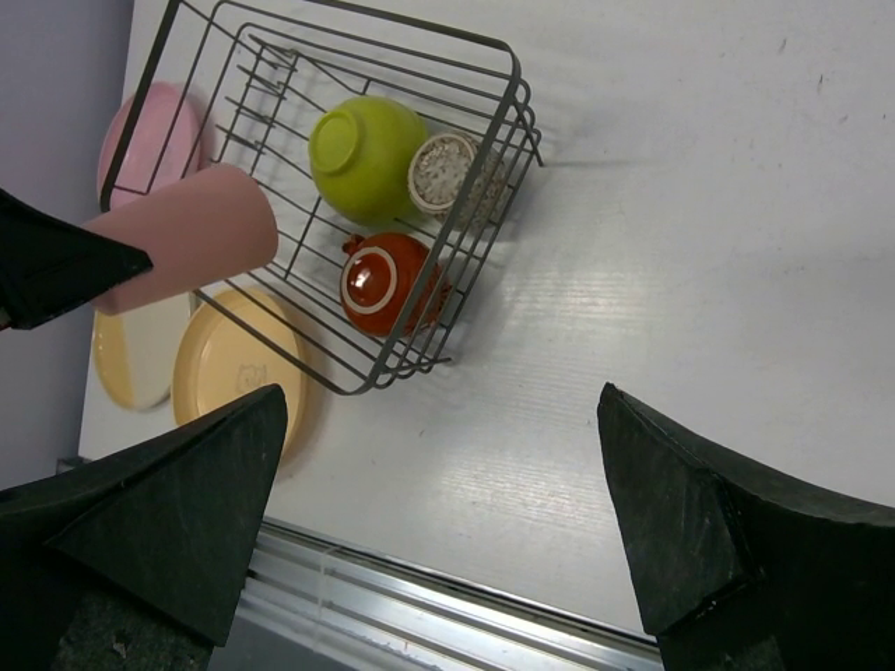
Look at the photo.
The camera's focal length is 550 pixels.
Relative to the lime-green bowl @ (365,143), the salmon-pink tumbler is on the left in the image.
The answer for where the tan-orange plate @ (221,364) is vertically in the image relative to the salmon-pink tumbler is down.
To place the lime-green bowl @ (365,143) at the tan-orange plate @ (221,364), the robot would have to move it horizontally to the left in the image.
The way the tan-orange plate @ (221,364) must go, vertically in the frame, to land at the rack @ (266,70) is up.
